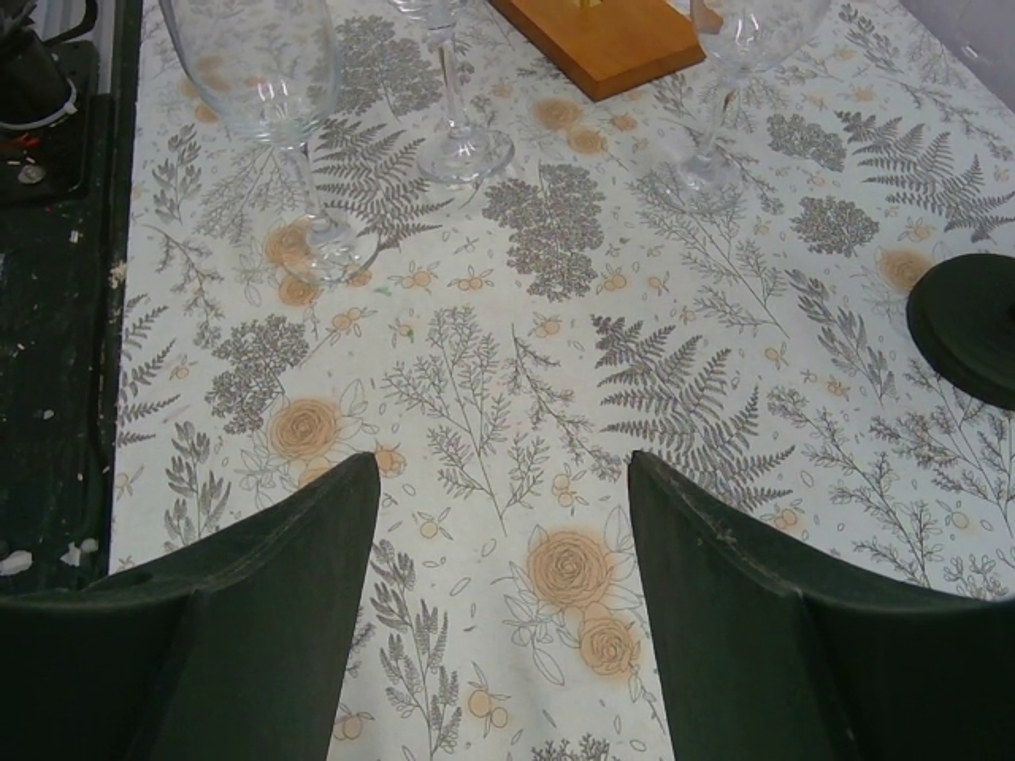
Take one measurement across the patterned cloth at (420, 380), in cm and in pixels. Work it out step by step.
Actual size ~ 50.5 cm
Opposite edges: (122, 380), (941, 380)
Size in pixels = 941 - 122 = 819 px
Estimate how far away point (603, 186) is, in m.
0.465
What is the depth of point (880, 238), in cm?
43.9
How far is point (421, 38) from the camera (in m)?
0.561
